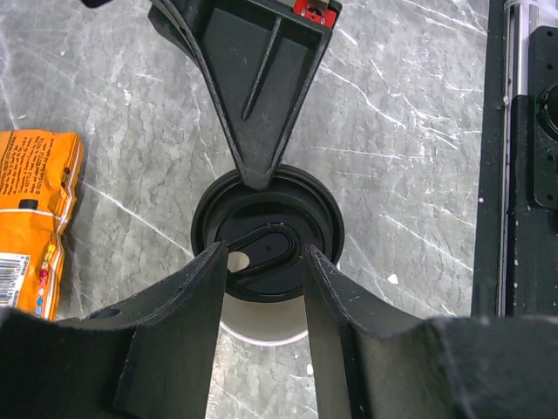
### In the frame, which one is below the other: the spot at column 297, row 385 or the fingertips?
The spot at column 297, row 385.

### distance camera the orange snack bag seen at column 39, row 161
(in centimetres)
26.7 cm.

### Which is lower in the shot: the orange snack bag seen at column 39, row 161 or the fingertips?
The fingertips.

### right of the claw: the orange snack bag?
No.

